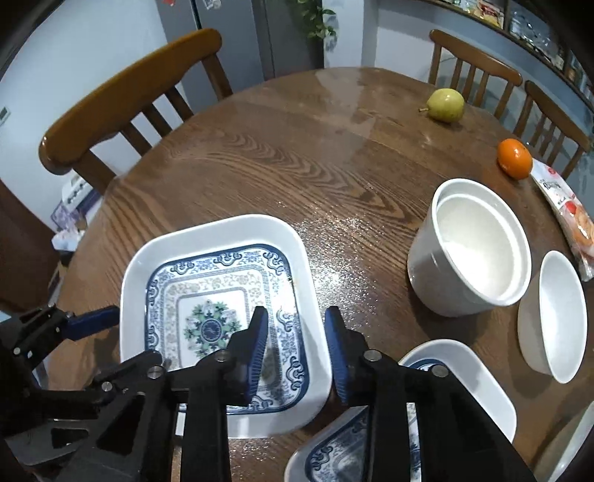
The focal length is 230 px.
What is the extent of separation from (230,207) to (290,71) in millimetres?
1151

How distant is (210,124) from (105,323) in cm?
28.0

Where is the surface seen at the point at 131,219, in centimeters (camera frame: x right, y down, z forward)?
(-17.9, -3.8, 20.3)

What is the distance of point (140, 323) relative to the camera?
145 millimetres

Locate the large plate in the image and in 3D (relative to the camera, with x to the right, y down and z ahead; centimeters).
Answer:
(208, 237), at (-6.6, -1.2, 16.7)

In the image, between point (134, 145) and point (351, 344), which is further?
point (134, 145)

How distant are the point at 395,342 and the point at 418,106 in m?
0.355

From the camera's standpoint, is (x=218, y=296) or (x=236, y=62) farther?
(x=236, y=62)

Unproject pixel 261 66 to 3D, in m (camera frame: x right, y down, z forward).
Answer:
(-0.149, -0.844, 0.771)

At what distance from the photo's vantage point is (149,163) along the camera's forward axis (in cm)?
24.7

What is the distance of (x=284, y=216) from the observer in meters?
0.186

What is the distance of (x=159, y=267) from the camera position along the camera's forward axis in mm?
168

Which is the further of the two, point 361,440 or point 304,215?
point 304,215

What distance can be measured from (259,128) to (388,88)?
0.859ft

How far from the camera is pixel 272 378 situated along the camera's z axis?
0.420 feet

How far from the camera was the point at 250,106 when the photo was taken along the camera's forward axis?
287 mm

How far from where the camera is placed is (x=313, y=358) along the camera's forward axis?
130 millimetres

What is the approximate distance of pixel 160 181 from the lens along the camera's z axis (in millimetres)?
225
